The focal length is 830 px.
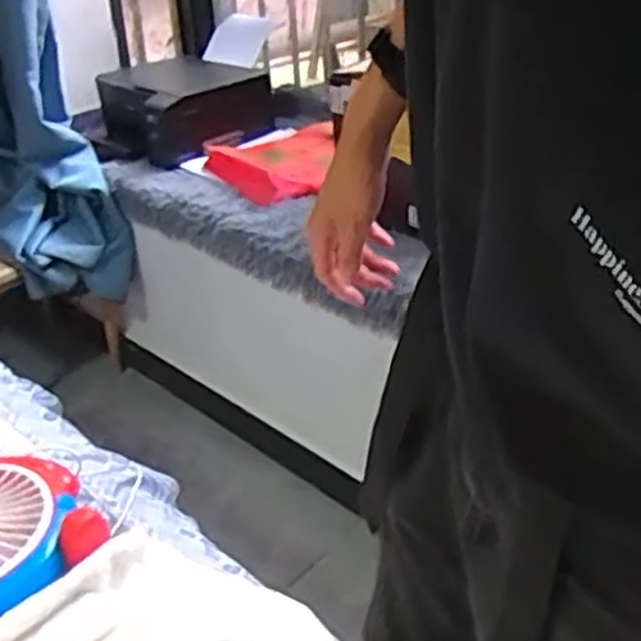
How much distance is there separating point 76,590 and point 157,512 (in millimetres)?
245

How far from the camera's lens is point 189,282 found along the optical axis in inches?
79.73

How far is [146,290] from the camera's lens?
6.629 feet

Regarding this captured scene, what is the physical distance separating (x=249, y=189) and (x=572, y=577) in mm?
1380

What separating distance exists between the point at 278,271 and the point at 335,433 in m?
0.603

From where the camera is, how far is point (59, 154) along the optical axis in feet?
6.362

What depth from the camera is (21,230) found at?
74.11 inches

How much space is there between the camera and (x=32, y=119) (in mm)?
1778

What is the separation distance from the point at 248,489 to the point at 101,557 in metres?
0.991

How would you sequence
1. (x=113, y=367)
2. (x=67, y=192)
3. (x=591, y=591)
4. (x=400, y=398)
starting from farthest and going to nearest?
(x=113, y=367) → (x=67, y=192) → (x=400, y=398) → (x=591, y=591)

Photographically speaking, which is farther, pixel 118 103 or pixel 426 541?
pixel 118 103

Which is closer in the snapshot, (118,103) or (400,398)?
(400,398)

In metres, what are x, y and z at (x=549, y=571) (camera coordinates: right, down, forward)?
(0.123, 0.133, 0.460)

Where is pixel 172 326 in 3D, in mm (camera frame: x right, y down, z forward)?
(-368, 11, 2061)

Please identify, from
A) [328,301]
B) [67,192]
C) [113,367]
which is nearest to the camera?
[328,301]

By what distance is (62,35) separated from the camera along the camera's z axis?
189.8 centimetres

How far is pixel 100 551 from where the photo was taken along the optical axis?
0.856 meters

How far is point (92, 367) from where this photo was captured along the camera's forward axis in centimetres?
218.5

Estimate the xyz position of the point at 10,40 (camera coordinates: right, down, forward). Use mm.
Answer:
(-647, -584, 1670)

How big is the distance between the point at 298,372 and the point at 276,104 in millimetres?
676

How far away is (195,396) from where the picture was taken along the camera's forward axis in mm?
2046

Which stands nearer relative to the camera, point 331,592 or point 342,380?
point 331,592

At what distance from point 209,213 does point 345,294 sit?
3.337ft
